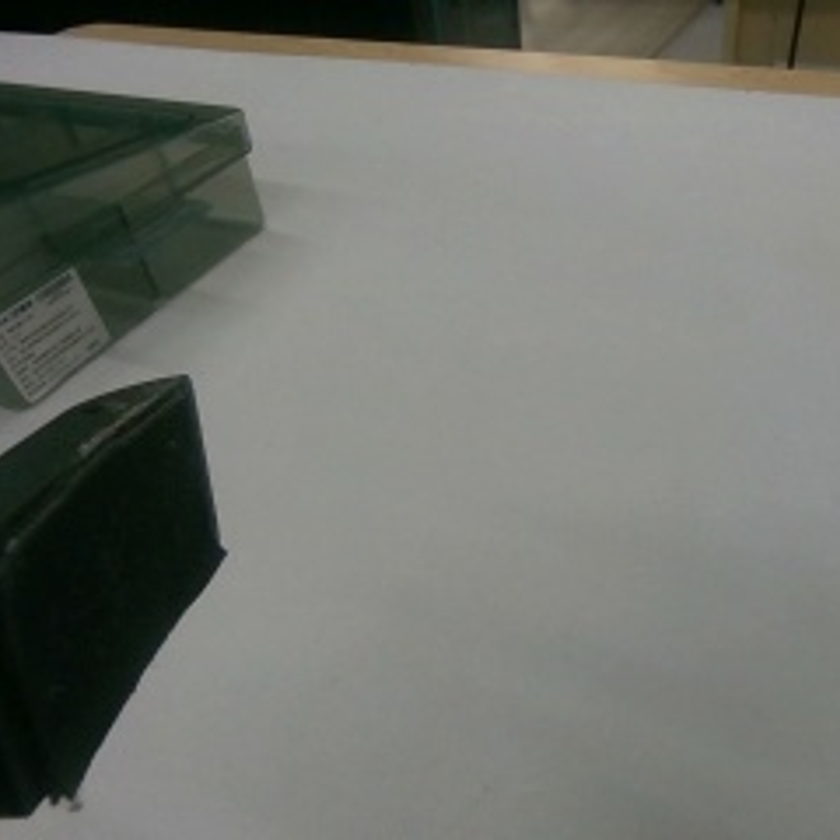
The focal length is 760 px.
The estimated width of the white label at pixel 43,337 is 3.3 centimeters.
